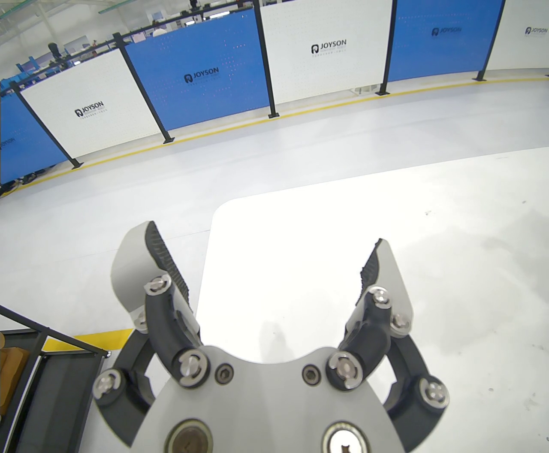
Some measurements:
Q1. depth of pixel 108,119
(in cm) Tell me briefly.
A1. Pixel 108,119 sits about 242 cm away.

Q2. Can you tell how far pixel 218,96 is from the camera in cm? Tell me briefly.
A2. Depth: 241 cm.

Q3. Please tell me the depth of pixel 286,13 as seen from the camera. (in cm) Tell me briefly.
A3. About 191 cm.

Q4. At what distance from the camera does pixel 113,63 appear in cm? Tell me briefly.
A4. 204 cm or so.

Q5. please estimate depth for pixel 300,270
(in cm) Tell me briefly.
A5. Roughly 30 cm.

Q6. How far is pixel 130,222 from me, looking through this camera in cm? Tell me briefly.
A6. Estimated at 169 cm.

